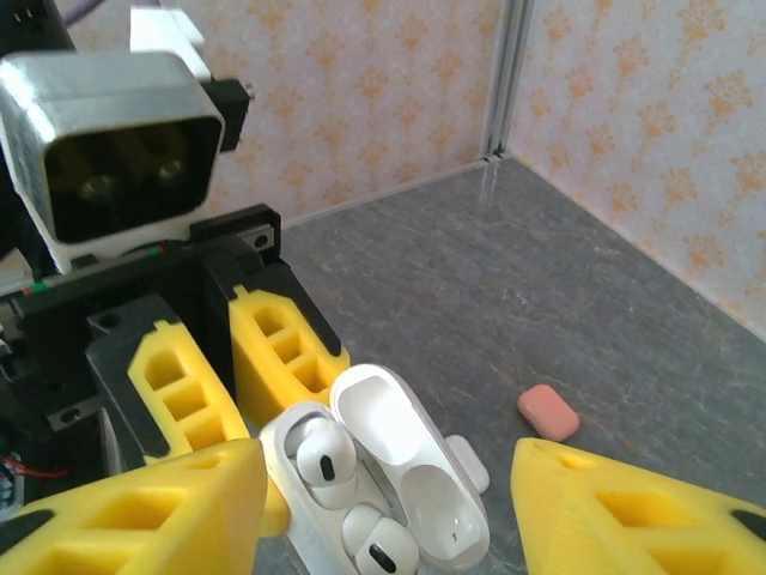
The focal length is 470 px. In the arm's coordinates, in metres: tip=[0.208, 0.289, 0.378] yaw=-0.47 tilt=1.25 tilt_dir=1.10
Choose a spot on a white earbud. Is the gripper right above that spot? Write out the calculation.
White earbud: at (378, 544)
Where the gripper would land: (389, 524)
Gap right in the image ≈ -0.004 m
Gap up in the image ≈ -0.004 m
Image right, in the arm's axes = (cos(yaw), sin(yaw)) = (cos(-0.47), sin(-0.47)) = (0.892, -0.453)
Image up, in the arm's axes = (-sin(yaw), cos(yaw)) = (0.453, 0.892)
Move = gap right · image right + gap up · image up = -0.004 · (0.892, -0.453) + (-0.004) · (0.453, 0.892) = (-0.005, -0.002) m
Target = tip + move = (0.208, 0.289) + (-0.005, -0.002) = (0.203, 0.287) m
Distance to move = √((-0.005)² + (-0.002)²) = 0.005 m
Lined up (within 0.02 m)? 0.005 < 0.02, so yes
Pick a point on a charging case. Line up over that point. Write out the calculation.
Charging case: at (415, 472)
Where the gripper would land: (389, 524)
Gap right in the image ≈ 0.006 m
Gap up in the image ≈ 0.012 m
Image right, in the arm's axes = (cos(yaw), sin(yaw)) = (cos(-0.47), sin(-0.47)) = (0.892, -0.453)
Image up, in the arm's axes = (-sin(yaw), cos(yaw)) = (0.453, 0.892)
Move = gap right · image right + gap up · image up = 0.006 · (0.892, -0.453) + 0.012 · (0.453, 0.892) = (0.011, 0.008) m
Target = tip + move = (0.208, 0.289) + (0.011, 0.008) = (0.219, 0.297) m
Distance to move = √(0.011² + 0.008²) = 0.014 m
Lined up before moving (within 0.02 m)? 0.014 < 0.02, so yes
